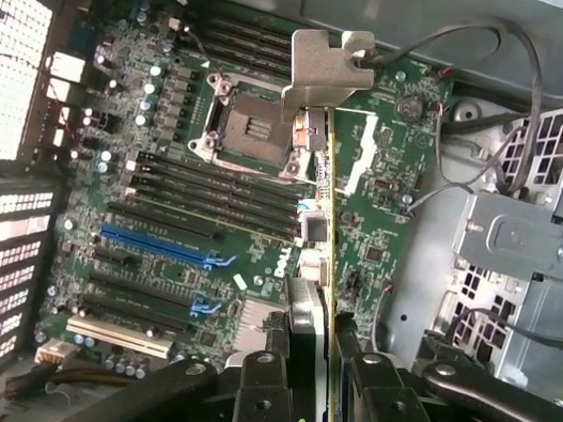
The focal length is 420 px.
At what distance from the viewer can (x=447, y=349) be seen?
285 mm

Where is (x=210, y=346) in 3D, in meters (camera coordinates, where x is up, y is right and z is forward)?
(-0.115, -0.060, 0.359)

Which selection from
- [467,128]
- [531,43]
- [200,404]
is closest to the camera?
[200,404]

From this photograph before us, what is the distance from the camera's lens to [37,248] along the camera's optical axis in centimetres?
34.1

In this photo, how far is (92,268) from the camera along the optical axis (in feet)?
1.169

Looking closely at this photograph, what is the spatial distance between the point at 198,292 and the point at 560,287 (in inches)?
10.57

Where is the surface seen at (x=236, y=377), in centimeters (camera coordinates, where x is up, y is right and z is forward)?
(-4.2, -1.1, 10.7)

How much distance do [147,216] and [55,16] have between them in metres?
0.164

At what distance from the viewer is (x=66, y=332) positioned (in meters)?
0.360

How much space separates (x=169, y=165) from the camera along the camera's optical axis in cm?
34.6

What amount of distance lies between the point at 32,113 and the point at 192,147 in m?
0.120

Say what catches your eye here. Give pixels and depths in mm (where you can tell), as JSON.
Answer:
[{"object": "processor socket", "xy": [247, 127], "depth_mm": 343}, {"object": "motherboard", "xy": [183, 186], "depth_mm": 347}, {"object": "card", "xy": [317, 186]}]

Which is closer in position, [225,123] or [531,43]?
[531,43]

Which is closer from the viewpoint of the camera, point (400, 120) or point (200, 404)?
point (200, 404)

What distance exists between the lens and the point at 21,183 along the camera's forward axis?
11.76 inches

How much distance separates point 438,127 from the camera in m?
0.328

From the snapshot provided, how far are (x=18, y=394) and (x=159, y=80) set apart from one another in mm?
254

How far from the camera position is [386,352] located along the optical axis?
37.1cm
